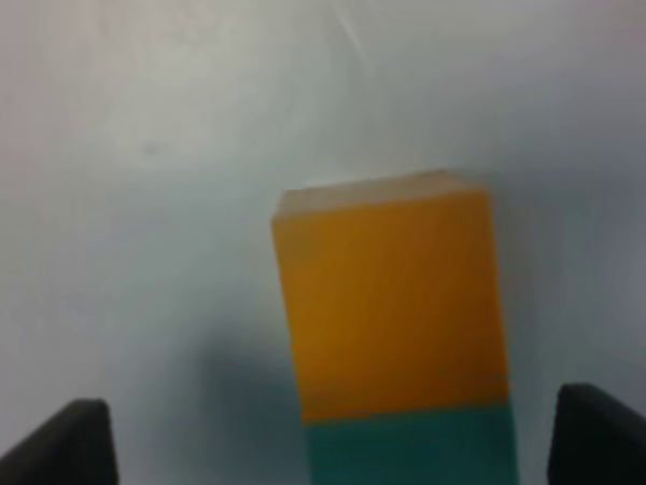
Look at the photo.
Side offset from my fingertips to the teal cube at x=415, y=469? Right: 16 mm
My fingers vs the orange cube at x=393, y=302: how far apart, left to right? Right: 11 mm
